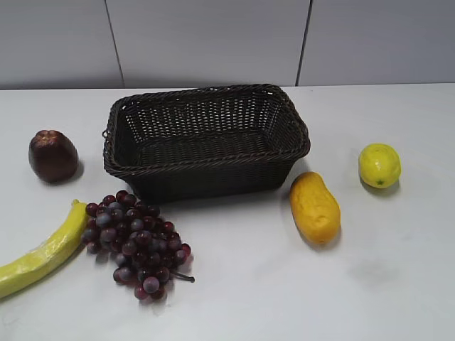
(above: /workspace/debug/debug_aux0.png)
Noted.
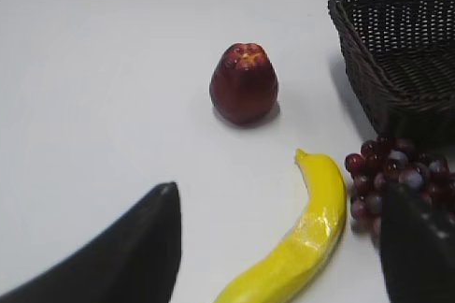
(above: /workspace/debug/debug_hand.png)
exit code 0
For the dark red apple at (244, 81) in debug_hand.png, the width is seven centimetres.
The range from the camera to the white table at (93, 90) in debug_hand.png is fifty-three centimetres.
